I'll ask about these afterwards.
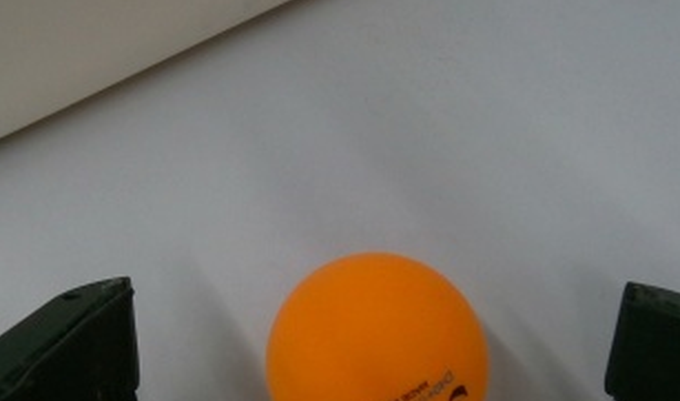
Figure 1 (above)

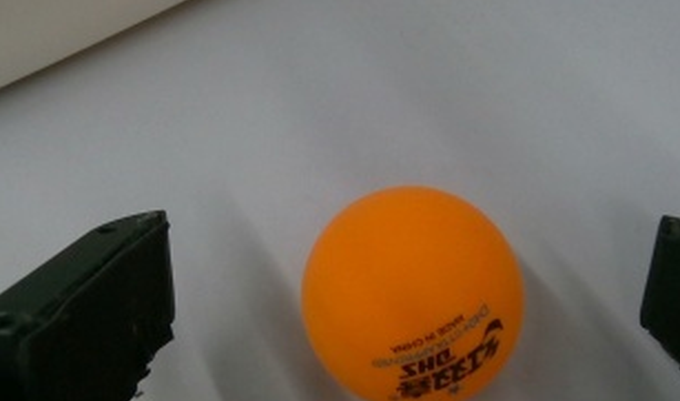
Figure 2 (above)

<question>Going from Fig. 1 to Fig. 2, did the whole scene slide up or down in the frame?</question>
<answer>Up</answer>
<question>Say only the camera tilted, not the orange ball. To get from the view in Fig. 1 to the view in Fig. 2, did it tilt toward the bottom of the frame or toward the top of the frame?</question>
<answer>Toward the bottom of the frame</answer>
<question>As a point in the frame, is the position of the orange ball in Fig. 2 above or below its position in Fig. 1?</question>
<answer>Above</answer>
